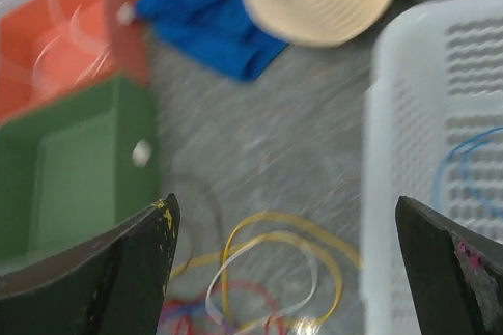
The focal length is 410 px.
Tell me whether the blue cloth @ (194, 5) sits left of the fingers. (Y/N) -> Y.
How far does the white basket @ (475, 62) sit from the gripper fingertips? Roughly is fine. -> Approximately 235 mm.
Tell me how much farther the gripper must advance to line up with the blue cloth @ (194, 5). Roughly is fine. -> Approximately 360 mm.
